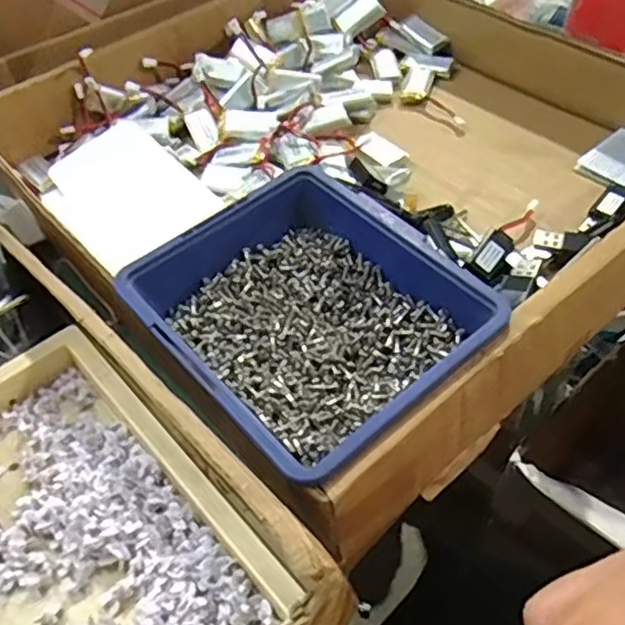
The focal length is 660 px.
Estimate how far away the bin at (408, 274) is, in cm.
31.3
